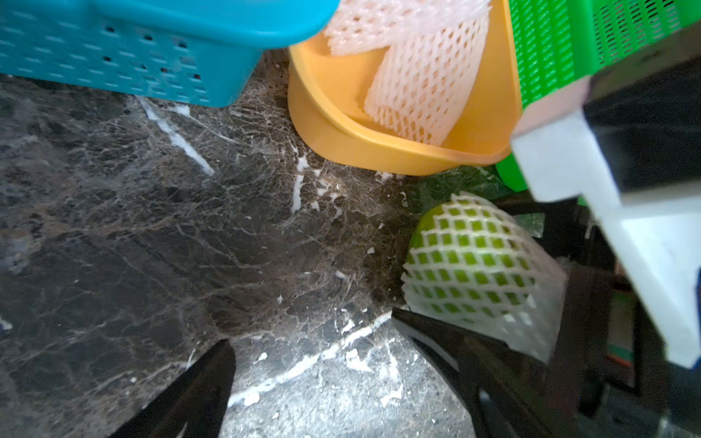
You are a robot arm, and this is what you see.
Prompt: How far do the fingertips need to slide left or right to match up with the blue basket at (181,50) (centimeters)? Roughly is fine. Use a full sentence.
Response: To be in line with the blue basket at (181,50), the fingertips should slide 6 centimeters left.

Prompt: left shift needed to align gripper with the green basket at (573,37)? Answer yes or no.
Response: no

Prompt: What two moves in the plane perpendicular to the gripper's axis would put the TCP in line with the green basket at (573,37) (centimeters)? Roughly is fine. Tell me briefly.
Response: The gripper should go 16 centimeters right and 11 centimeters up.

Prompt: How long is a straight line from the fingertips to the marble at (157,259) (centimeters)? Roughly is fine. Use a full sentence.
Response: The gap from the gripper tips to the marble at (157,259) is around 11 centimeters.

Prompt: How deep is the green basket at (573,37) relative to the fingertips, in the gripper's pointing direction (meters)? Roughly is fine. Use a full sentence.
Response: The axial distance from the jaws to the green basket at (573,37) is 0.15 meters.

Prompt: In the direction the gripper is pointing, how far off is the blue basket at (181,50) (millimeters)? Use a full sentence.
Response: Along the gripper's pointing direction, the blue basket at (181,50) lies ahead of the fingertips by 48 millimeters.

